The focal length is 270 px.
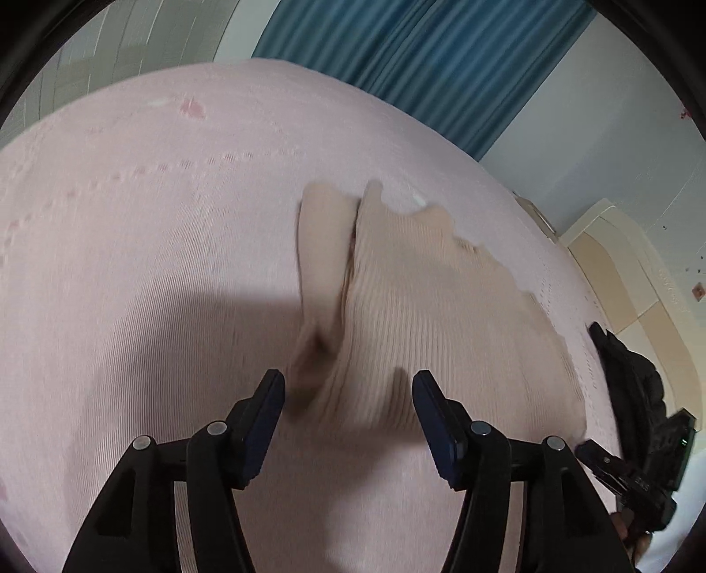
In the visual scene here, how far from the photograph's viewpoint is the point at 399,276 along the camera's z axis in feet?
0.68

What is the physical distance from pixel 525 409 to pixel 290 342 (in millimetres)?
212

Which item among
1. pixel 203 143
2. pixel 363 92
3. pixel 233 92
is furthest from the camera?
pixel 363 92

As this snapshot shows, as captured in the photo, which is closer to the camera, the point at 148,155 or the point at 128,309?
the point at 128,309

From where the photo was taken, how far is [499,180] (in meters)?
1.85

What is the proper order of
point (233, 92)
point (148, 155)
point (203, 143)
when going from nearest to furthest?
point (148, 155) → point (203, 143) → point (233, 92)

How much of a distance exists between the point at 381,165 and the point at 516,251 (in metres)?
0.38

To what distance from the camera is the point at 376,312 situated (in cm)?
17.1

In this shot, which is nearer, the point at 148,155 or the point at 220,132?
the point at 148,155

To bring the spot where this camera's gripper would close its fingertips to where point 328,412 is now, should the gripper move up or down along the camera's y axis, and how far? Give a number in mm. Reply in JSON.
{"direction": "down", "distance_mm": 21}

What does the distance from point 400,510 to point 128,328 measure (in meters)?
0.18

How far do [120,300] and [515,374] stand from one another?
312 mm

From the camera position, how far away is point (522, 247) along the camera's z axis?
0.59 meters

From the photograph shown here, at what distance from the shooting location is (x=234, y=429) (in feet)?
0.23

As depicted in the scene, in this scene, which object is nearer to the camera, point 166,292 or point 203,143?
point 166,292

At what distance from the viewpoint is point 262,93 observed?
41.8cm

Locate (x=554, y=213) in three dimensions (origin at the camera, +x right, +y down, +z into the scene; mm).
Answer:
(1756, -793, 1723)

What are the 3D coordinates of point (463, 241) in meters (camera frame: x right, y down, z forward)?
(0.150, -0.086, 0.329)

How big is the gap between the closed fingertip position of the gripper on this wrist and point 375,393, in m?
0.02

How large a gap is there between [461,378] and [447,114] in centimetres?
208.2

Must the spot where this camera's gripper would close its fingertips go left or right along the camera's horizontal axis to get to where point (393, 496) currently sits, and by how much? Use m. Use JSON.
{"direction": "right", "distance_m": 0.026}

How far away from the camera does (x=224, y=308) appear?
0.15 metres

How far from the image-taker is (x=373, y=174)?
1.200 ft

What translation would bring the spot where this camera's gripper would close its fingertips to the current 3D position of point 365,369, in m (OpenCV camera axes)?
(0.009, 0.000, 0.016)

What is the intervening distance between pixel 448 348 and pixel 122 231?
0.25 meters

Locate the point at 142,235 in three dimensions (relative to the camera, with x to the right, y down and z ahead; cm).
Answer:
(-14.4, -5.0, 14.4)

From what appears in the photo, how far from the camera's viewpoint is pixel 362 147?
421 millimetres
